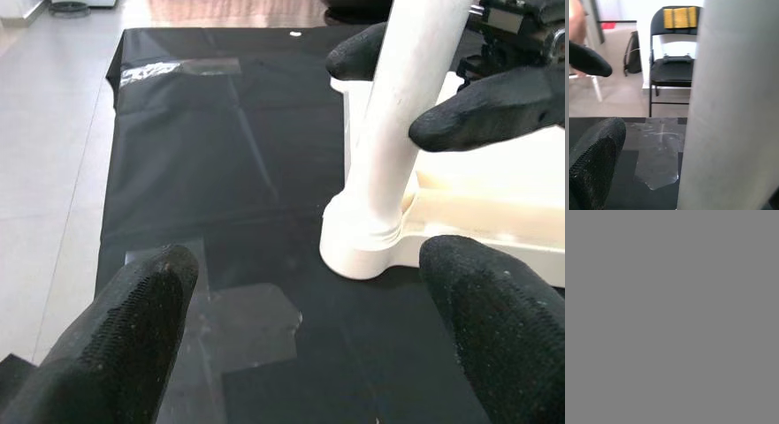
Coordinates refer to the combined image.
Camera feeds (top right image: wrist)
Prompt: What's nearer the camera in this picture, the spot at [661, 188] or the spot at [611, 145]?
Response: spot at [611, 145]

Prompt: In this picture, how far from the camera is the spot at [685, 17]? [mm] Number only.
Response: 990

Prompt: Distance of the spot at [637, 160] from the lens? [mm] Number only.
Response: 268

